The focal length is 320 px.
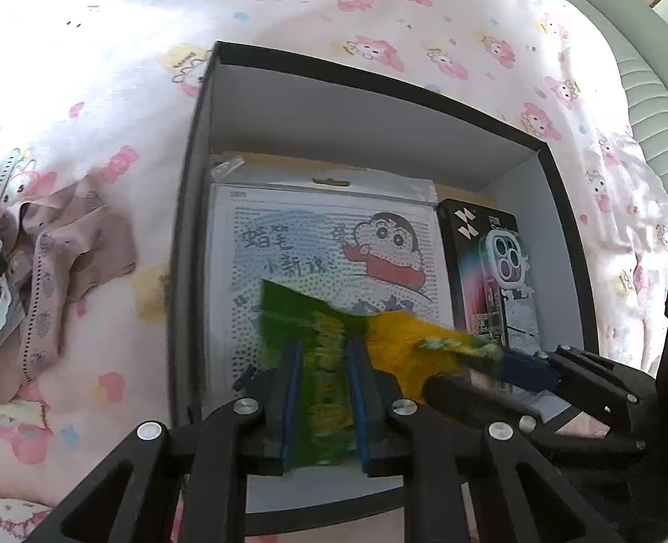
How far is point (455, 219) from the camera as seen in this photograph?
23.9 centimetres

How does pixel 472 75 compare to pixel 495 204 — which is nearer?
pixel 495 204

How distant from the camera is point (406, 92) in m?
0.181

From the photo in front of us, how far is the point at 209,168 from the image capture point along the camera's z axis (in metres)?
0.184

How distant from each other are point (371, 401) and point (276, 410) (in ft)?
0.087

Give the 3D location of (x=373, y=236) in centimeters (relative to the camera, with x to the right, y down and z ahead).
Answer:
(2.6, -2.3, 20.6)

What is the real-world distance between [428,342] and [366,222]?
94mm

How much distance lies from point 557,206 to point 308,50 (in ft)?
0.953

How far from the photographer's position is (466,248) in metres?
0.234

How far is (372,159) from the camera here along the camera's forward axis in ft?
0.798

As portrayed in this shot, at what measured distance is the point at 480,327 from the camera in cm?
22.1

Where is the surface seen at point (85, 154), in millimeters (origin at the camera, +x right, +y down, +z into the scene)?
(-188, -89, 174)

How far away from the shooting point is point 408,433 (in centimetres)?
7.1

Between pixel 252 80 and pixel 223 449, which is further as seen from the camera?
pixel 252 80

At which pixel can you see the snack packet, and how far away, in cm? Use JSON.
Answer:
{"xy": [319, 342], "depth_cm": 14.4}

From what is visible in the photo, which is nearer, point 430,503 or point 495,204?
point 430,503

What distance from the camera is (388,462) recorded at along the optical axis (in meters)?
0.066

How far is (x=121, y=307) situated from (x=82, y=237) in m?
0.051
